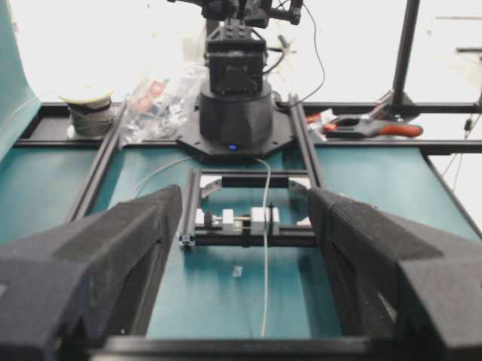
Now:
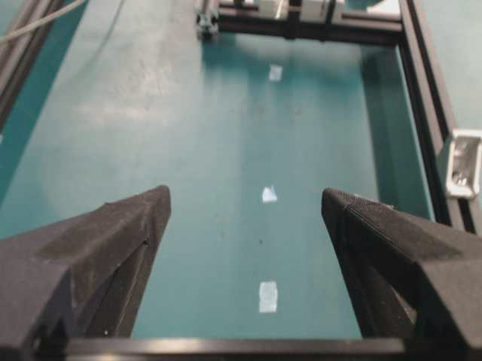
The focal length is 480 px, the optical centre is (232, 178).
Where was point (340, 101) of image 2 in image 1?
[284, 289]
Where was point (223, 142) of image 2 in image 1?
[202, 326]
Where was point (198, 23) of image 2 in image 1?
[180, 241]
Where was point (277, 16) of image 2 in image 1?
[235, 233]
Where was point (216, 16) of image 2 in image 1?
[193, 235]
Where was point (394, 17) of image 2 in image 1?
hidden
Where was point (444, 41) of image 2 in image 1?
hidden
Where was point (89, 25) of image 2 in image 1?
hidden
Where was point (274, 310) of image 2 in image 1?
out of view
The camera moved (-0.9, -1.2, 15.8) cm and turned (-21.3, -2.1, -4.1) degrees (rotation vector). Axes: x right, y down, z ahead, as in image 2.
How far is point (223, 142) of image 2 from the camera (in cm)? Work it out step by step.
Same point in image 1: (202, 326)
Lens distortion: small
Without the rotation = (202, 326) rotated by (21.3, 2.1, 4.1) degrees = (217, 141)
Shift in x = 217 - 223 = -6 px, too small to triangulate
Estimated depth ≈ 34.5 cm
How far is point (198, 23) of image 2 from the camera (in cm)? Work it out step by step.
Same point in image 1: (180, 241)
Lens distortion: small
Without the rotation = (180, 241) rotated by (21.3, 2.1, 4.1) degrees = (199, 57)
Shift in y = 57 - 23 = 34 px
Pixels from centre = 57 - 178 = -121 px
Depth = (focal length · move down - pixels from centre · move ahead) / shift = (480 · (-1.2) - (-121) · 15.8) / 34 = (-576 - (-1911.8)) / 34 = 1335.8 / 34 = 39.3 cm
